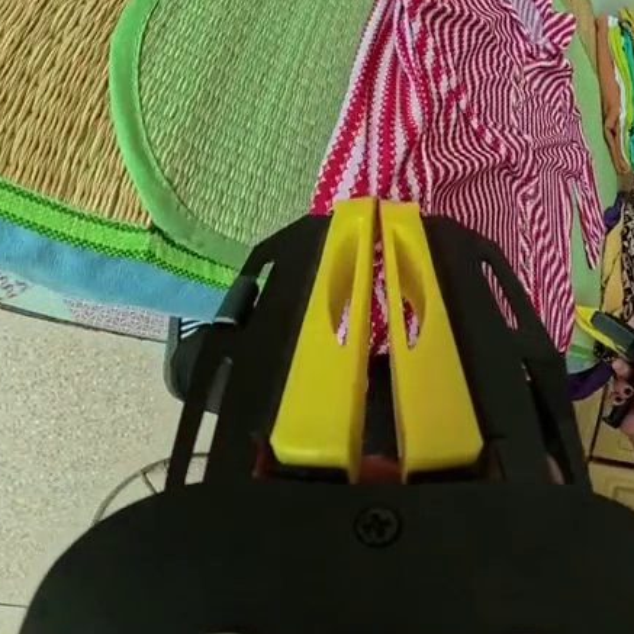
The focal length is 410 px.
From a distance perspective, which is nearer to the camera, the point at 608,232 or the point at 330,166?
the point at 330,166

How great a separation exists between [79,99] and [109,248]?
3.01 inches

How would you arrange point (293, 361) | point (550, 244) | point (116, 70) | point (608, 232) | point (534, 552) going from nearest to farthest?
point (534, 552) < point (293, 361) < point (116, 70) < point (550, 244) < point (608, 232)

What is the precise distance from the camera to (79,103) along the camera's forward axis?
167 mm

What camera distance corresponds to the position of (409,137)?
307 millimetres

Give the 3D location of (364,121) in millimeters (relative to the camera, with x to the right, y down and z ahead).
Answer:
(34, -147, 281)

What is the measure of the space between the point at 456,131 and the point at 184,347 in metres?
0.592

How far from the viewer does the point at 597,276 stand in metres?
0.849

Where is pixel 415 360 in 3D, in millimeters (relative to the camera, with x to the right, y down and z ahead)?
(19, 9, 80)

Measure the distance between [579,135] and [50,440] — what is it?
122.7cm

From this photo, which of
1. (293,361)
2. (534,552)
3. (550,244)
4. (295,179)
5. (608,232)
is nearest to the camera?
(534,552)

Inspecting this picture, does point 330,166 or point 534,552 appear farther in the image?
point 330,166

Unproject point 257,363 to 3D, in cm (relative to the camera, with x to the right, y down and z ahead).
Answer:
(-1.2, 0.9, 8.2)

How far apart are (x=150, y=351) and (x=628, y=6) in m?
1.709

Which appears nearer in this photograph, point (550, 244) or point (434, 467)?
point (434, 467)

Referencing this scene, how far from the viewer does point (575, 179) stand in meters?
0.663

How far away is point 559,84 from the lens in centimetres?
57.3

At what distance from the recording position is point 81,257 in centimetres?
19.8

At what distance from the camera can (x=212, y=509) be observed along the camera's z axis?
59 millimetres

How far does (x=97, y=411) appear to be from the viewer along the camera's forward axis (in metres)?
0.757

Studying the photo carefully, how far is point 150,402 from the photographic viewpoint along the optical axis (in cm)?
82.7

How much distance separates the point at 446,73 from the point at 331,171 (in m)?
0.207

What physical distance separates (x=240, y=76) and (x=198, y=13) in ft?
0.152
